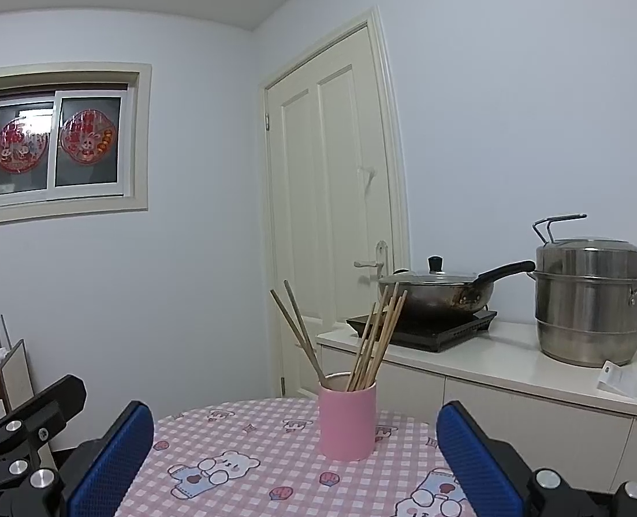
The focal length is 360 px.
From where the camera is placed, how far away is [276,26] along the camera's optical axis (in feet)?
6.148

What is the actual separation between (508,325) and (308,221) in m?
1.077

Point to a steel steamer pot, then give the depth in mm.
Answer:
(591, 302), 518 mm

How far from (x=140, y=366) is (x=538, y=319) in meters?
1.708

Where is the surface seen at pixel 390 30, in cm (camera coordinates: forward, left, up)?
(124.3, -30.7, 95.4)

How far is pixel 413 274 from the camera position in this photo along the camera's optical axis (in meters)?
0.988

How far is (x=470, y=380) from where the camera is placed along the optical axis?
58.0 centimetres

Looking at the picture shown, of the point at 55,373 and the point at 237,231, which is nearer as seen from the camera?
the point at 55,373

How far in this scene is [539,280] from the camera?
0.668 metres

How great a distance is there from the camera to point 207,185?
185.0 cm

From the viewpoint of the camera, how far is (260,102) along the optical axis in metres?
2.006

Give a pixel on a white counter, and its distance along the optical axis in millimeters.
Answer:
[528,371], 552 millimeters

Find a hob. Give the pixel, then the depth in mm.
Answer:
[438,334], 726 mm

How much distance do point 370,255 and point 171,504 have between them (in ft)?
3.964

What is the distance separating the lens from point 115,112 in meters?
1.621

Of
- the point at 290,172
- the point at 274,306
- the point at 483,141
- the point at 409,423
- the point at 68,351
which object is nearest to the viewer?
the point at 409,423

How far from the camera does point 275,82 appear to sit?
189.8cm

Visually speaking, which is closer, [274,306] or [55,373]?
[55,373]

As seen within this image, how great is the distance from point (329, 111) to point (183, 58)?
38.54 inches

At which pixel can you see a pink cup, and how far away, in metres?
(347,415), 0.432 metres

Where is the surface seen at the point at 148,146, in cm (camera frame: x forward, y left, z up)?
(165.6, 86.7, 61.1)
